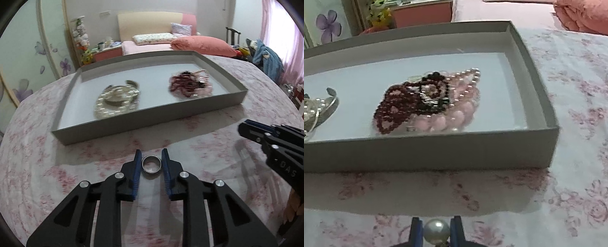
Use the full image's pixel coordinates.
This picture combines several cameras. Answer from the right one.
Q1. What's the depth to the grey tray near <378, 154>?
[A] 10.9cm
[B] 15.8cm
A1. [B]

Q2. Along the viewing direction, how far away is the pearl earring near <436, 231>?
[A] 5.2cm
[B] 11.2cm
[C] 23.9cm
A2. [B]

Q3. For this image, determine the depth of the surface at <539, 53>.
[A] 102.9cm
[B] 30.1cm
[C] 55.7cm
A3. [B]

